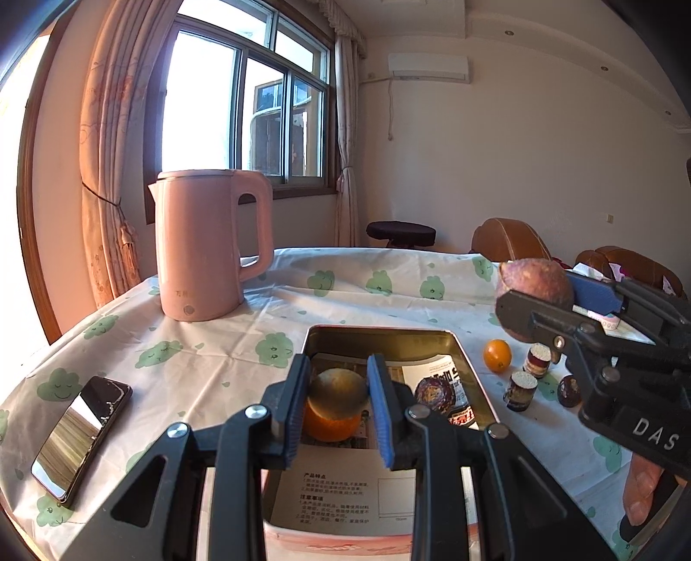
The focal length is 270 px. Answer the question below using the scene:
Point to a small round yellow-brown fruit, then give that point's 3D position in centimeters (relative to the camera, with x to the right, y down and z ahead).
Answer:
(337, 386), at (0.0, 3.8, 10.7)

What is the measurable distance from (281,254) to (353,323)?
8.12 inches

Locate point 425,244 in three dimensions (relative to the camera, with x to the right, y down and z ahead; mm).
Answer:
(723, -422, 2072)

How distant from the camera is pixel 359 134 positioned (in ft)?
7.412

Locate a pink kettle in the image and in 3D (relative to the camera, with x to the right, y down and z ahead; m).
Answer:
(202, 246), at (-0.184, -0.067, 0.322)

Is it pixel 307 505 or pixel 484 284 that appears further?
pixel 484 284

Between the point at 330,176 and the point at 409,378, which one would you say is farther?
the point at 330,176

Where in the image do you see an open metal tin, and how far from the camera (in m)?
(380, 331), 0.266 m

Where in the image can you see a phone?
(82, 436)

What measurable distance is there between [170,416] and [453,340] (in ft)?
0.922

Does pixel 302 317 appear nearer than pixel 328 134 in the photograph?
Yes

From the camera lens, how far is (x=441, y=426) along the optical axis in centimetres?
6.9

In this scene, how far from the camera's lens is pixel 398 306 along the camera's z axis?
0.402 m

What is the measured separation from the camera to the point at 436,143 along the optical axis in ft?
6.825

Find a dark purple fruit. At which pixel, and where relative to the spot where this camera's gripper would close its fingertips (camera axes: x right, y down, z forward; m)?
[434,393], offset (0.081, 0.048, 0.071)

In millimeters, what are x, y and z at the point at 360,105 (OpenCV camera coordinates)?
(232, -1933, 2182)

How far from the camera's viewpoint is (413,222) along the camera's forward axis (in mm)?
2469

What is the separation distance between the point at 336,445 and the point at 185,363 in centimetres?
19.3

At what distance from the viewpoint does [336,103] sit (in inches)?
75.82

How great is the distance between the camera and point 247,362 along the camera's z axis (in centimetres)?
26.9

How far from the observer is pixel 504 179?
1.939m
